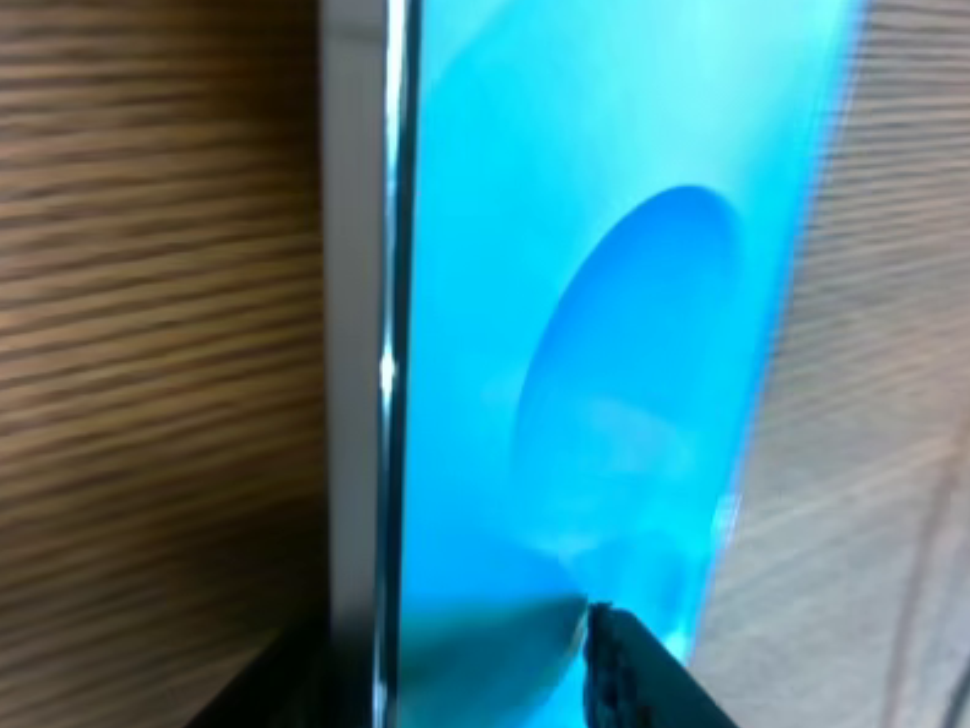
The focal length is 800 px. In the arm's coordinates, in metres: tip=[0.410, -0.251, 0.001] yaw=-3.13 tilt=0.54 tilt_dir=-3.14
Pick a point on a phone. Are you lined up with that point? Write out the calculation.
Phone: pixel (586, 69)
Spot straight below the gripper: (474, 646)
Gap right in the image ≈ 0.010 m
Gap up in the image ≈ 0.065 m
Image right, in the arm's axes = (cos(yaw), sin(yaw)) = (cos(-3.13), sin(-3.13)) = (-1.000, -0.012)
Image up, in the arm's axes = (-sin(yaw), cos(yaw)) = (0.012, -1.000)
Move = gap right × image right + gap up × image up = 0.010 × (-1.000, -0.012) + 0.065 × (0.012, -1.000) = (-0.009, -0.065) m
Target = tip + move = (0.410, -0.251) + (-0.009, -0.065) = (0.401, -0.316) m
Distance to move = √((-0.009)² + (-0.065)²) = 0.066 m
Lined up (within 0.02 m)? 0.066 ≥ 0.02, so no
